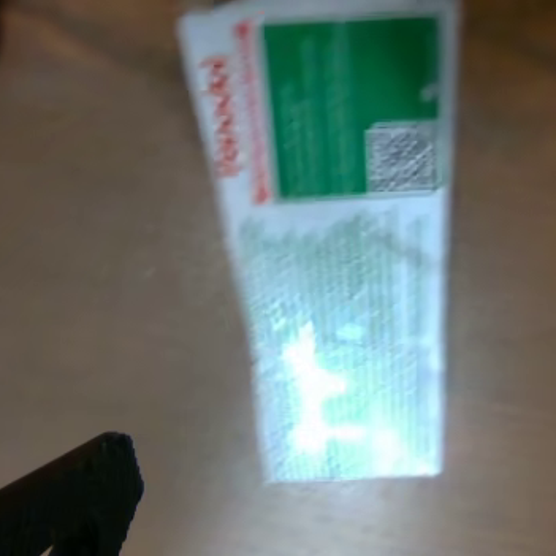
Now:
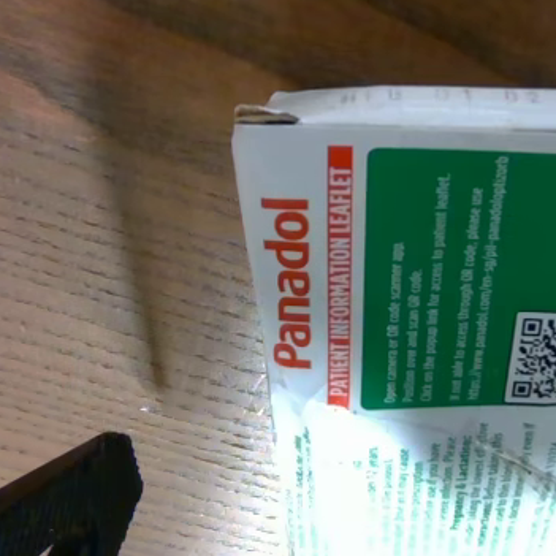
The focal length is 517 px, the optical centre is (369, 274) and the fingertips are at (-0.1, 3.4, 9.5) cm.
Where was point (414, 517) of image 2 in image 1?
[320, 289]
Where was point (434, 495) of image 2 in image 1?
[331, 269]
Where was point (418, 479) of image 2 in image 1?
[319, 256]
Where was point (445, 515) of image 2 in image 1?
[342, 287]
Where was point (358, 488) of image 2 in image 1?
[280, 266]
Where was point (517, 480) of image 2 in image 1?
[386, 256]
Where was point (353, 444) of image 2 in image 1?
[273, 231]
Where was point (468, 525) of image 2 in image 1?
[359, 294]
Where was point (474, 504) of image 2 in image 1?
[360, 277]
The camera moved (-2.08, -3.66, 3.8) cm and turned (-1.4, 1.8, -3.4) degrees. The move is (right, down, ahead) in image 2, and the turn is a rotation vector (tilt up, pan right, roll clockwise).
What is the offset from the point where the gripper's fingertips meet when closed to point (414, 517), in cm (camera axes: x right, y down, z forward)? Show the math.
Same point in image 1: (320, 289)
Lens distortion: small
Without the rotation = (320, 289) rotated by (1.4, -1.8, 3.4) degrees = (303, 273)
Shift in y = 273 − 517 = -244 px
Pixels from centre = 273 − 274 = -1 px
Depth = (focal length × move down − pixels from centre × move ahead) / shift = (517 × (-3.66) − (-1) × 3.8) / (-244) = (-1892.22 − (-3.8)) / (-244) = -1888.42 / (-244) = 7.7 cm
Right of the camera = (x − centre x) × depth / focal length = (414 − 369) × 7.7 / 517 = 0.7 cm
Down from the camera = (y − centre y) × depth / focal length = (517 − 274) × 7.7 / 517 = 3.6 cm
From the fingertips = (right, down, depth) − fingertips = (0.7, 3.6, 7.7) − (-0.1, 3.4, 9.5) = (0.8, 0.2, -1.8) cm
Between the fingers? yes
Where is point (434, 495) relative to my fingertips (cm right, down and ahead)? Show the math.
Same point in image 1: (331, 269)
Lens distortion: small
Without the rotation = (331, 269) rotated by (1.4, -1.8, 3.4) degrees = (315, 254)
Shift in y = 254 − 495 = -241 px
Pixels from centre = 254 − 274 = -20 px
Depth = (focal length × move down − pixels from centre × move ahead) / shift = (517 × (-3.66) − (-20) × 3.8) / (-241) = (-1892.22 − (-76)) / (-241) = -1816.22 / (-241) = 7.5 cm
Right of the camera = (x − centre x) × depth / focal length = (434 − 369) × 7.5 / 517 = 0.9 cm
Down from the camera = (y − centre y) × depth / focal length = (495 − 274) × 7.5 / 517 = 3.2 cm
From the fingertips = (right, down, depth) − fingertips = (0.9, 3.2, 7.5) − (-0.1, 3.4, 9.5) = (1.0, -0.2, -2.0) cm
Between the fingers? maybe
